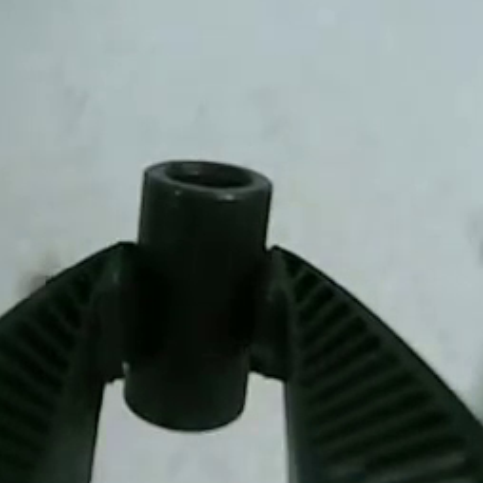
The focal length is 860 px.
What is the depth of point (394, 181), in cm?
29.8
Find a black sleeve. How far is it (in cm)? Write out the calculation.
Pixel: (202, 282)
Endpoints: (184, 431), (210, 162)
Span in pixels = √((210 − 184)² + (431 − 162)²) = 270 px
Physical span ≈ 4.3 cm
Distance from the camera = focal length × physical span ÷ span in pixels = 860 × 4.3 ÷ 270 = 13.7 cm
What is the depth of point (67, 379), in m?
0.10
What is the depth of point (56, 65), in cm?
30.5
